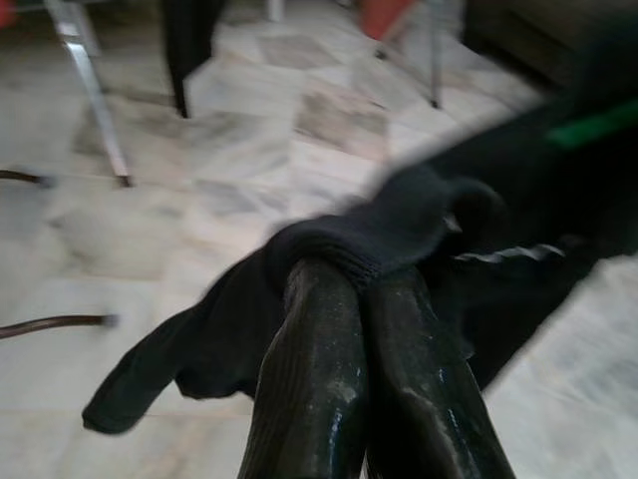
If I'm looking through this camera, how far away is the spot at pixel column 306, row 258?
7.9 cm
Can you see whether the spot at pixel column 76, row 286 or the spot at pixel column 364, row 260 is farther from the camera?
The spot at pixel column 76, row 286
What's the camera depth reading for the spot at pixel column 192, row 446?
76.2 cm
The spot at pixel column 158, row 440 further away than the spot at pixel column 126, row 282? (Y/N)
N
Can you tell how far the spot at pixel column 54, row 329 is from the camera?
82.9 cm
What distance separates the spot at pixel column 306, row 258 from the spot at pixel column 126, row 282?
93.3 cm
If you stretched a string from the spot at pixel column 364, row 260 straight to the spot at pixel column 192, row 446, how long would it be?
83.0 cm
Please determine how far apart the spot at pixel column 54, row 329 and the spot at pixel column 158, row 440 are.
31.9 cm
